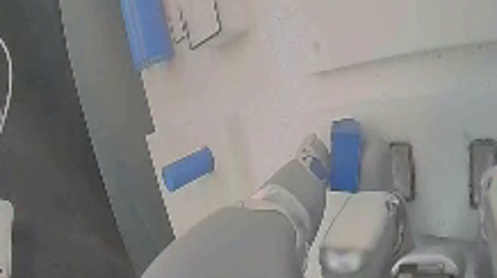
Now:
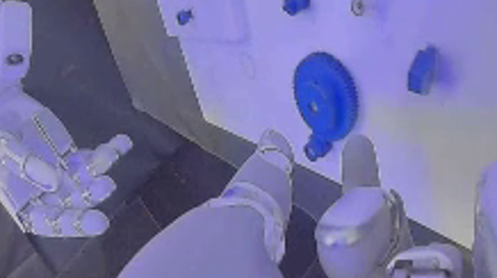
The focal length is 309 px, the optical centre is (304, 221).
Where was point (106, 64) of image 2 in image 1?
[113, 234]
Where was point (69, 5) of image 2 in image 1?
[78, 170]
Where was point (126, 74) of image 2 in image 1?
[133, 258]
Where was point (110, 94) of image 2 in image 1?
[116, 264]
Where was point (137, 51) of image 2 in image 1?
[145, 243]
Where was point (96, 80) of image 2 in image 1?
[103, 249]
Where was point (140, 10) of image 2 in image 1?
[148, 207]
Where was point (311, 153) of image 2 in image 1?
out of view
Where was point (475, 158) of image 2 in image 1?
out of view
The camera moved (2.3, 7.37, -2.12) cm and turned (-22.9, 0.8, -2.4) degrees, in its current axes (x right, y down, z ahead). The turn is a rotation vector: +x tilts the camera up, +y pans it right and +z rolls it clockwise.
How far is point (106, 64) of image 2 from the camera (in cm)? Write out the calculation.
In image 1: (113, 234)
Lens distortion: too large to triangulate
Estimated depth ≈ 89.1 cm
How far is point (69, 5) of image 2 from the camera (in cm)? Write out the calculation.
In image 1: (78, 170)
Lens distortion: too large to triangulate
Estimated depth ≈ 70.8 cm
